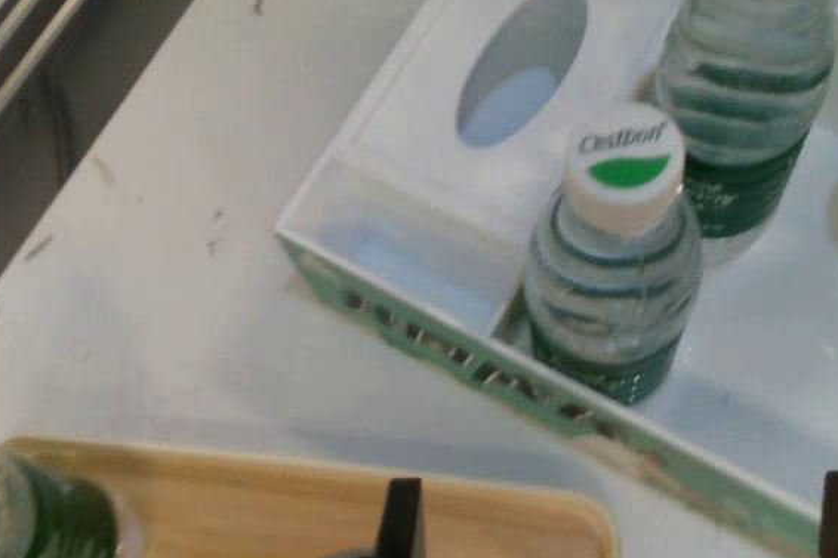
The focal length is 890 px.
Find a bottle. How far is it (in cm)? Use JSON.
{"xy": [613, 262], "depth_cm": 27.4}
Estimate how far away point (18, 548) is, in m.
0.318
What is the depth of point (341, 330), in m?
0.448
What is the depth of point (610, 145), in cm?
24.6
